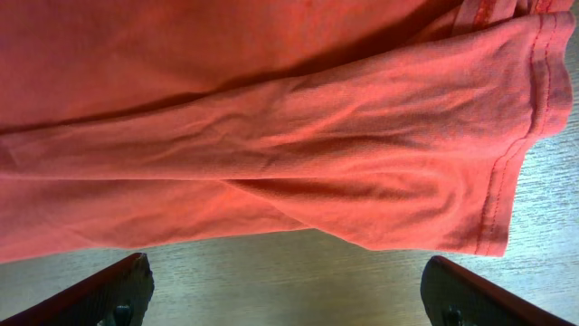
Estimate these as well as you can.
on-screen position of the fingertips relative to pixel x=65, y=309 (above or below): above
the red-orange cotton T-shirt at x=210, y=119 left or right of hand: left
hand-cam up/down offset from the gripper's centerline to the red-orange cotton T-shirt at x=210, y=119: up: 16 mm
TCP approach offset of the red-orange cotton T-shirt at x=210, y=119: 117 mm
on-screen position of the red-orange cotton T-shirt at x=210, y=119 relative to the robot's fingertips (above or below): above
